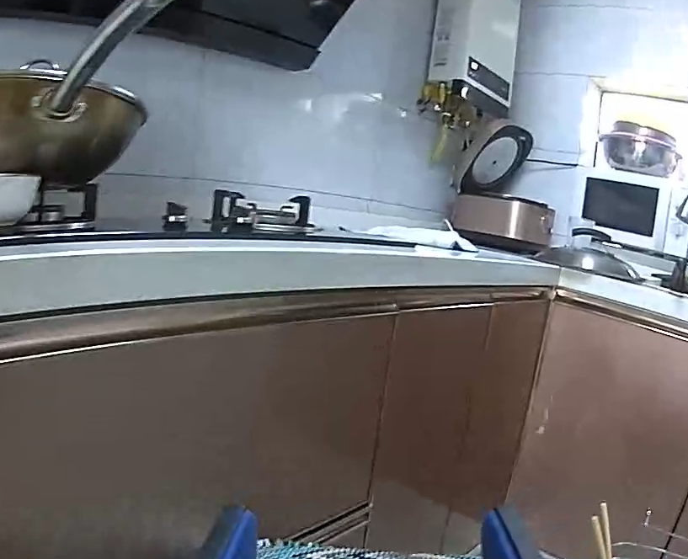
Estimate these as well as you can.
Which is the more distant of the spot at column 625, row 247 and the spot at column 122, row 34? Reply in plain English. The spot at column 625, row 247 is farther.
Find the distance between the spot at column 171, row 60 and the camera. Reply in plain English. Looks like 965 millimeters.
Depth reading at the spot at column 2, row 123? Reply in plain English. The camera is 446 millimeters from the spot at column 2, row 123.
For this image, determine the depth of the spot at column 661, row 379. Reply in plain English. Its depth is about 954 millimeters.
